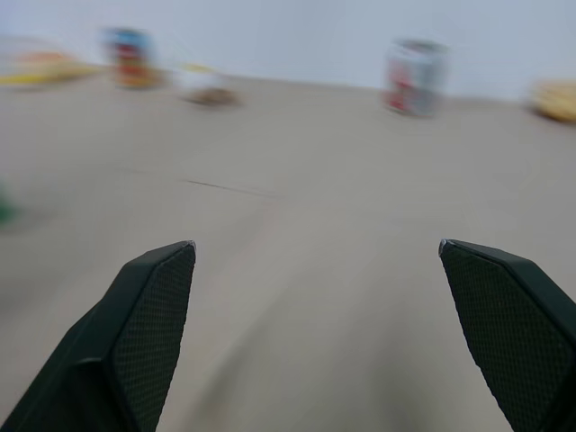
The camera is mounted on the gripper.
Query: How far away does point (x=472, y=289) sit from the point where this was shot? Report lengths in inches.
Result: The depth is 3.4 inches.
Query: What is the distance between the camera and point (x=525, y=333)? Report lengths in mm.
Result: 67 millimetres or so.
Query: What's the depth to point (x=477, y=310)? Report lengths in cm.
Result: About 8.4 centimetres from the camera.
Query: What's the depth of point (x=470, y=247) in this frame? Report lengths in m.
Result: About 0.090 metres.
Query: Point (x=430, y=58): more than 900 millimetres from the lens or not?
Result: no
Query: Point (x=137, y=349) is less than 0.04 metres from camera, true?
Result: no
